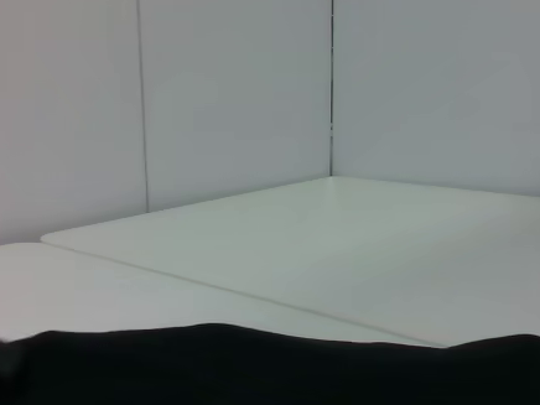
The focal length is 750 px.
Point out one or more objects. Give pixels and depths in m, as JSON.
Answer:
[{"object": "panelled wall", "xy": [434, 41], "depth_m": 1.127}]

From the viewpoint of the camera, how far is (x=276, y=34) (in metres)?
1.158

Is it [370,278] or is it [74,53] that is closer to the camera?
[370,278]

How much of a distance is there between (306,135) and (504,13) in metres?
0.364

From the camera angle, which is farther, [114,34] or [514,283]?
[114,34]

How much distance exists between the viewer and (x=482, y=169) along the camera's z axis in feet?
3.640

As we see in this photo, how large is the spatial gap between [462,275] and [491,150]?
1.481 ft

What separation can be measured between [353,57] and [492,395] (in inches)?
36.34

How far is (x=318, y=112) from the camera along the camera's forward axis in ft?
4.113

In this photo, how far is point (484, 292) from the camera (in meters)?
0.640

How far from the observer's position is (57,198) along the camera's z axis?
3.053 feet

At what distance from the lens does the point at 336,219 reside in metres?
0.951

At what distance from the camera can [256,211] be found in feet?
3.339

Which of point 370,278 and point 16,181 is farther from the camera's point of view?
point 16,181

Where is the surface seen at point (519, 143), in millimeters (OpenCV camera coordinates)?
(355, -85, 1066)

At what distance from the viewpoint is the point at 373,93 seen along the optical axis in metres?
1.212

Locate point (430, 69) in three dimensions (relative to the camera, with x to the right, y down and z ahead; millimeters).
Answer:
(244, -202, 1138)

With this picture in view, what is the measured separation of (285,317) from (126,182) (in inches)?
18.71
